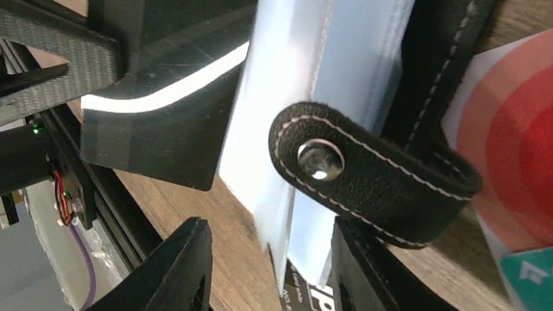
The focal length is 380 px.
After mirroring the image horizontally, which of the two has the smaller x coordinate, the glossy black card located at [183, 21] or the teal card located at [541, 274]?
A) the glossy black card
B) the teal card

B

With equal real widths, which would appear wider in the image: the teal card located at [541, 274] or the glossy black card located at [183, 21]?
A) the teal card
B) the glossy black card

A

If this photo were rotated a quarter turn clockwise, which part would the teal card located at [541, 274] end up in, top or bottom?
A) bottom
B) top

A

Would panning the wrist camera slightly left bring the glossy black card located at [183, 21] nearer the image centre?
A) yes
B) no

A

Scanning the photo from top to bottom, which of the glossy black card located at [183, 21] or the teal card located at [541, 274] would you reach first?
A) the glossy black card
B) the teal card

A

